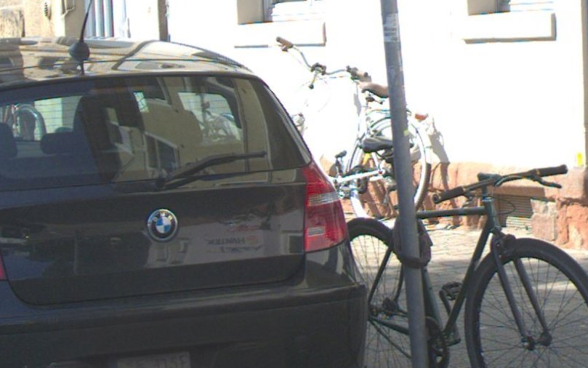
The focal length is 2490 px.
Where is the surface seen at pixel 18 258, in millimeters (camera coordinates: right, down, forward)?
(-819, 220, 7417)

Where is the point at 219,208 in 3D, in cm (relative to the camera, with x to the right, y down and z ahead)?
(-23, 7, 761)

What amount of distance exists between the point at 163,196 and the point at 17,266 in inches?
19.5

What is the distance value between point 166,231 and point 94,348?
414 millimetres

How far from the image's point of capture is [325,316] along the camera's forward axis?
771 cm

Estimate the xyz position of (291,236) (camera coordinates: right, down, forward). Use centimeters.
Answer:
(-1, 17, 786)

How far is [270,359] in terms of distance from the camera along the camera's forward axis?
753 centimetres

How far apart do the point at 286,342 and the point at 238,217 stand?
406 mm

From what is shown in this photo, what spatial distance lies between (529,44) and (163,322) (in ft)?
22.7

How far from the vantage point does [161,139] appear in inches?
323

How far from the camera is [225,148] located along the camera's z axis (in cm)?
788

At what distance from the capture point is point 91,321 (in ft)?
24.3

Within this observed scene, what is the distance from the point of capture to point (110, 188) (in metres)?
7.56

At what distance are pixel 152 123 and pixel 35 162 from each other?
0.99 metres

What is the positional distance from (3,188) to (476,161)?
24.7 feet

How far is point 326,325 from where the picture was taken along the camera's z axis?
7732 millimetres

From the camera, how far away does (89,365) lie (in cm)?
748

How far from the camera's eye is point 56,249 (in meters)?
7.43
